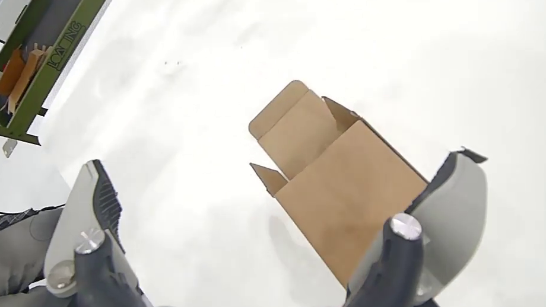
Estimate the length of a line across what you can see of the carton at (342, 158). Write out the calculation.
Actual span: about 8.5 cm
Opposite edges: (288, 214), (372, 128)
Span in the image = sqrt((372 - 288)^2 + (214 - 128)^2) = 120 px
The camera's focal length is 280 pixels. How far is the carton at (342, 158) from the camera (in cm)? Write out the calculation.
Depth = focal length * actual span / span in the image = 280 * 8.5 / 120 = 19.8 cm
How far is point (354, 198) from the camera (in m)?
0.19
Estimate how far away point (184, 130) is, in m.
0.36
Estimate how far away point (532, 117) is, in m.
0.21
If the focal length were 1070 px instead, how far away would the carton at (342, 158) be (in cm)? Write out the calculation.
Depth = focal length * actual span / span in the image = 1070 * 8.5 / 120 = 75.8 cm
